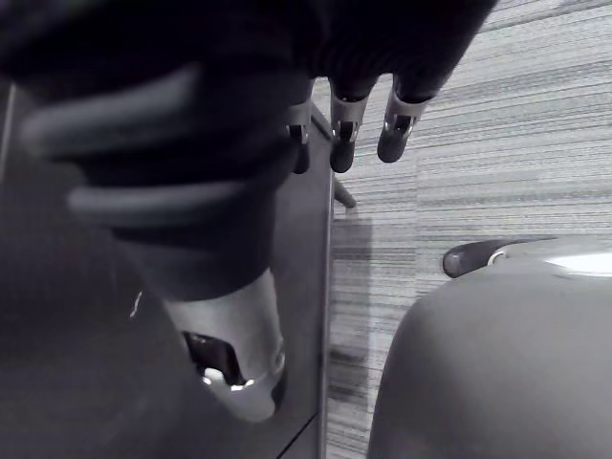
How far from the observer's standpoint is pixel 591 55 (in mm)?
518

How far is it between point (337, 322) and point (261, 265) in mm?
641

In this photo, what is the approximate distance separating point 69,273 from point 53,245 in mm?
13

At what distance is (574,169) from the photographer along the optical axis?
1.678 ft

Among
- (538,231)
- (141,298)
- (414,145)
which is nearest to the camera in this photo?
(141,298)

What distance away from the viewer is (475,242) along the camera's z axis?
0.569m

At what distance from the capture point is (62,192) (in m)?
0.114

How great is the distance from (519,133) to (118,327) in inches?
28.06

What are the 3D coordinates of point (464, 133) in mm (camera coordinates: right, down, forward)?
(349, -224, 604)

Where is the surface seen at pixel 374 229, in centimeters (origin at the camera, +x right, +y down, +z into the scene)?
(17.5, -2.6, 66.2)

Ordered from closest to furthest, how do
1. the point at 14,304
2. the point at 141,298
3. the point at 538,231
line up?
1. the point at 14,304
2. the point at 141,298
3. the point at 538,231

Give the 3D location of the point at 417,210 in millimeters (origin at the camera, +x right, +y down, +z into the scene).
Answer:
(259, -64, 625)

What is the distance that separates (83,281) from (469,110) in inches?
28.43

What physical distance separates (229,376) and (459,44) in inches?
3.60

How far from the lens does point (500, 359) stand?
0.099 metres

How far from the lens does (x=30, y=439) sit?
0.101 metres

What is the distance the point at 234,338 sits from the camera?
0.218ft

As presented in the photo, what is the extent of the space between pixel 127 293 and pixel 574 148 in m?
0.720

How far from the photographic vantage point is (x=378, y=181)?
0.672 m

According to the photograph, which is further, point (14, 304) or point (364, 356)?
point (364, 356)

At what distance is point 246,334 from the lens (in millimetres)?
68

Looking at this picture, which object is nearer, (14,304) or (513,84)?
(14,304)

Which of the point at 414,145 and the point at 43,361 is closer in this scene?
the point at 43,361
